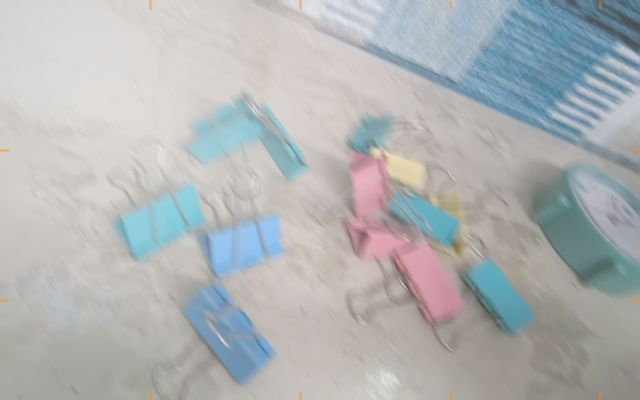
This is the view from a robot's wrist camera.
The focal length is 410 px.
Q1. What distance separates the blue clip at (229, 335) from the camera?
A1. 216 mm

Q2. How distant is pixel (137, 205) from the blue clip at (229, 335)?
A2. 96 mm

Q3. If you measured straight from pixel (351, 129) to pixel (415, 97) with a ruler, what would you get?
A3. 118 mm

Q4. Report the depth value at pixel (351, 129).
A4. 388 mm

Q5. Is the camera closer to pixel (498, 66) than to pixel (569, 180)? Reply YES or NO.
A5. NO

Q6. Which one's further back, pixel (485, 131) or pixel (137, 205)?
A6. pixel (485, 131)

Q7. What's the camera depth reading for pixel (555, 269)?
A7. 398 mm

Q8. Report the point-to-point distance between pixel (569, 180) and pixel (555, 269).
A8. 82 mm

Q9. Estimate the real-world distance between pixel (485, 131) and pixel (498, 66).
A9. 103 mm

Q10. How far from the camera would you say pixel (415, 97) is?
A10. 469 mm

